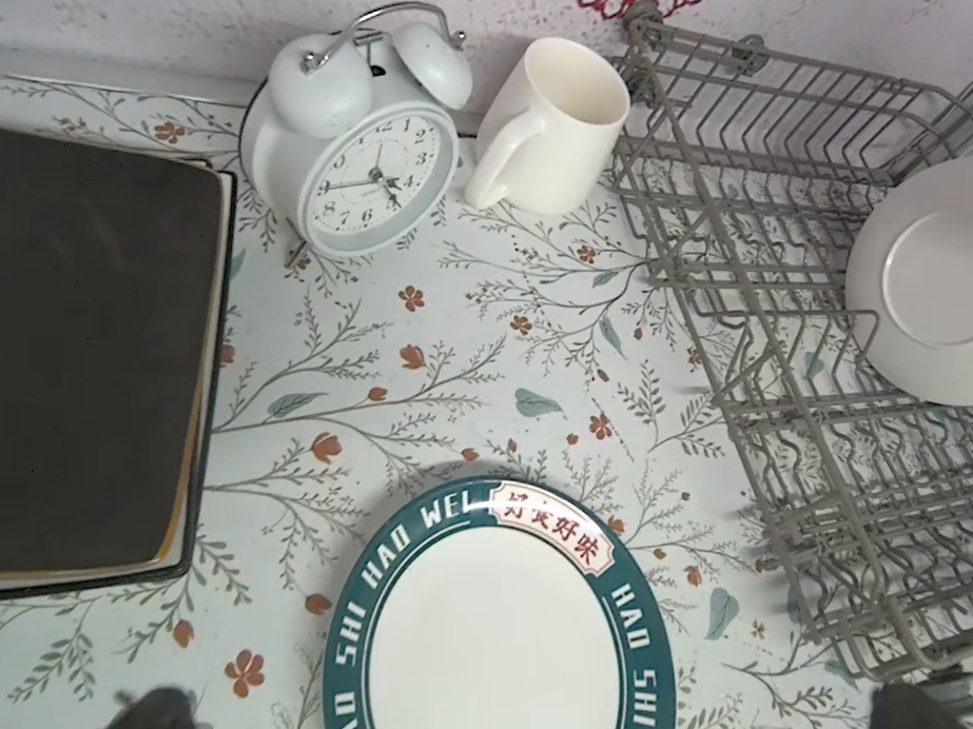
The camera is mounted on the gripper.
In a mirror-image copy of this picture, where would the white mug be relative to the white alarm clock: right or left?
left
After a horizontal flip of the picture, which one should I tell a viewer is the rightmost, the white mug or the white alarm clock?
the white alarm clock
